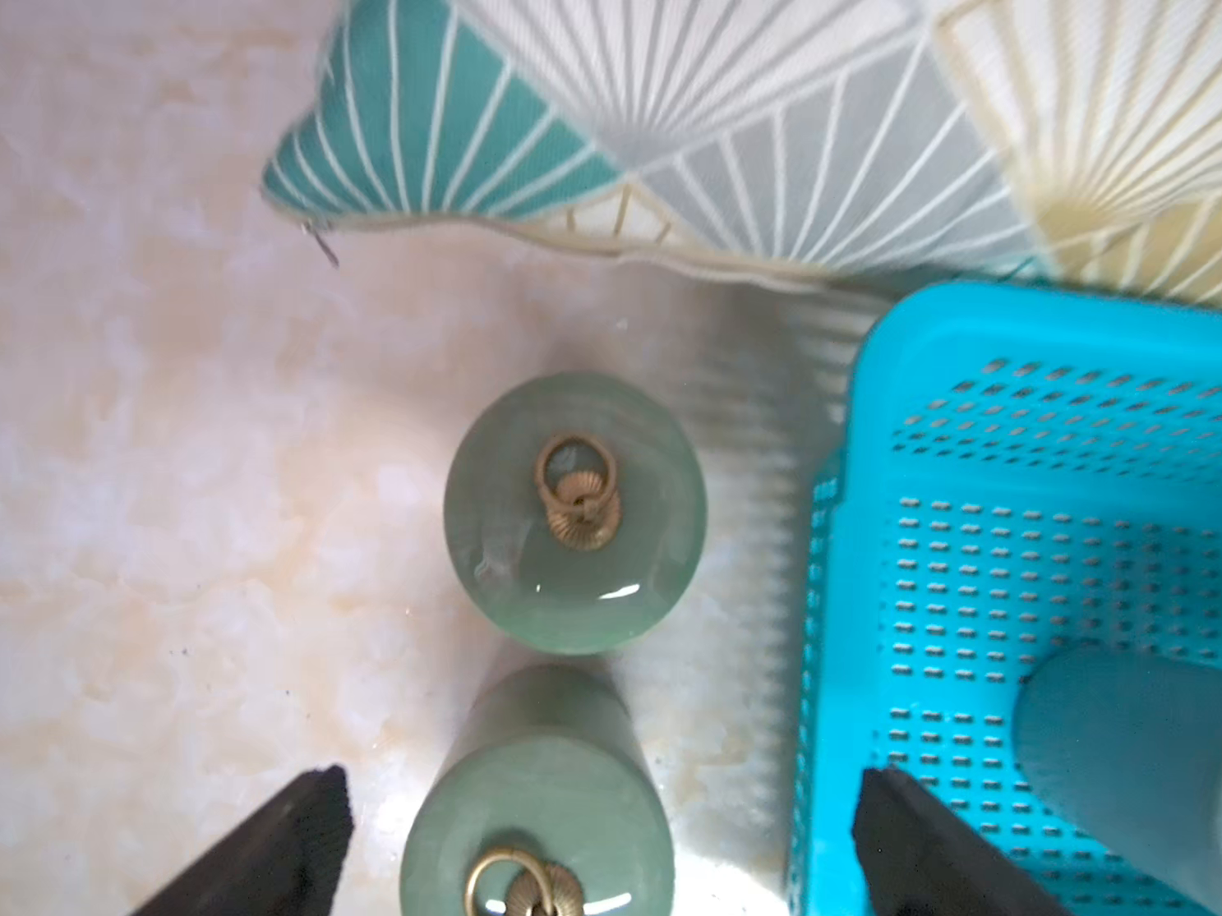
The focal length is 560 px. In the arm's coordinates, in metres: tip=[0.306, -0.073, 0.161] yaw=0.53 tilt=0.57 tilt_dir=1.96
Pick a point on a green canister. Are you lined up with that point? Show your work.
Green canister: at (537, 850)
Spot straight below the gripper: (568, 642)
Gap right in the picture: about -0.011 m
Gap up in the picture: about -0.037 m
Picture right, in the arm's axes = (cos(yaw), sin(yaw)) = (cos(0.53), sin(0.53)) = (0.863, 0.506)
Picture up, in the arm's axes = (-sin(yaw), cos(yaw)) = (-0.506, 0.863)
Move = gap right * picture right + gap up * picture up = -0.011 * (0.863, 0.506) + (-0.037) * (-0.506, 0.863) = (0.009, -0.037) m
Target = tip + move = (0.306, -0.073) + (0.009, -0.037) = (0.315, -0.110) m
Distance to move = sqrt(0.009^2 + (-0.037)^2) = 0.038 m
Lined up (within 0.02 m)? 0.038 >= 0.02, so no
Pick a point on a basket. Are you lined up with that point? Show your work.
Basket: at (1108, 470)
Spot straight below the gripper: (568, 642)
Gap right in the picture: about 0.241 m
Gap up in the picture: about 0.071 m
Picture right, in the arm's axes = (cos(yaw), sin(yaw)) = (cos(0.53), sin(0.53)) = (0.863, 0.506)
Picture up, in the arm's axes = (-sin(yaw), cos(yaw)) = (-0.506, 0.863)
Move = gap right * picture right + gap up * picture up = 0.241 * (0.863, 0.506) + 0.071 * (-0.506, 0.863) = (0.172, 0.183) m
Target = tip + move = (0.306, -0.073) + (0.172, 0.183) = (0.478, 0.110) m
Distance to move = sqrt(0.172^2 + 0.183^2) = 0.251 m
Lined up (within 0.02 m)? 0.251 >= 0.02, so no
